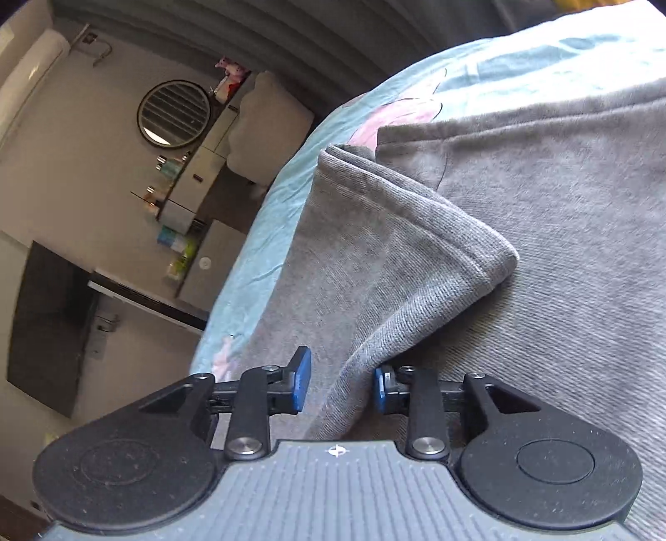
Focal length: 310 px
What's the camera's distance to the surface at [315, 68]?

Around 111.1 cm.

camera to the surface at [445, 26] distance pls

Around 61.6 cm.

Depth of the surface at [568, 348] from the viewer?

Around 7.7 cm.

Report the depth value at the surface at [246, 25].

Around 94.2 cm.

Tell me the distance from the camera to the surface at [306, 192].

Around 34.6 cm.

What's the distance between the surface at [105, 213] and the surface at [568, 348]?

Around 184.7 cm.

